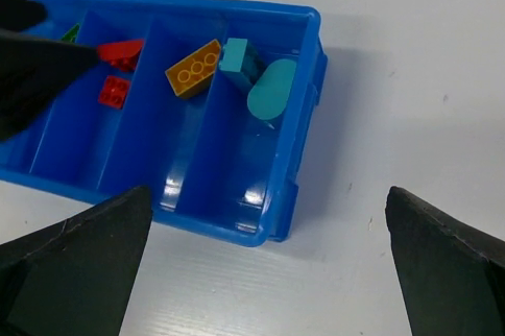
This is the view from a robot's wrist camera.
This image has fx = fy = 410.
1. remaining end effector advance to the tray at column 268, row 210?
Approx. 3.0 in.
